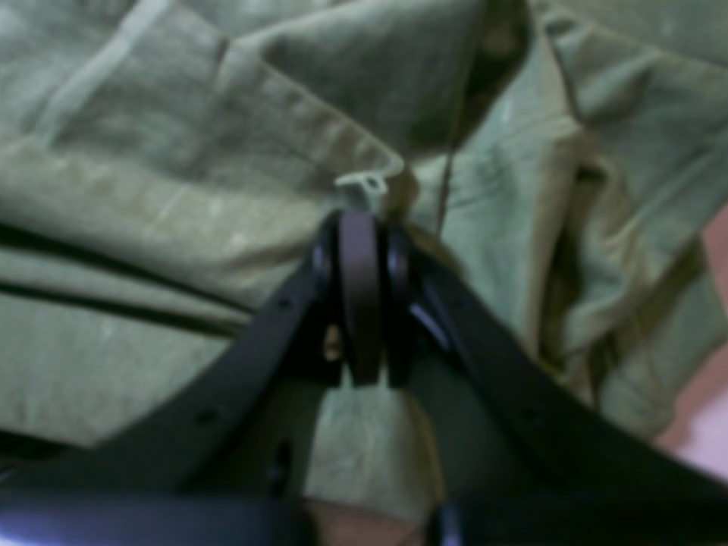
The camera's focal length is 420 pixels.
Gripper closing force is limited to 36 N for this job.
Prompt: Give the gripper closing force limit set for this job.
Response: 36 N

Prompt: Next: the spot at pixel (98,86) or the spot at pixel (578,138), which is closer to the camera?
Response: The spot at pixel (578,138).

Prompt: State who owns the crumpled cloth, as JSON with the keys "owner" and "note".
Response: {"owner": null, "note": "The photo can't show who owns the cloth."}

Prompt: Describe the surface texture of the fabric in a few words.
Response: wrinkled, with folds and seams

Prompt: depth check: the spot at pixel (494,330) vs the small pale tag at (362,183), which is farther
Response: The small pale tag at (362,183), it's more distant.

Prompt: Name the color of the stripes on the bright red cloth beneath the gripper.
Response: The cloth beneath the gripper is a plain grayish green, not bright red, and no stripes are visible on it.

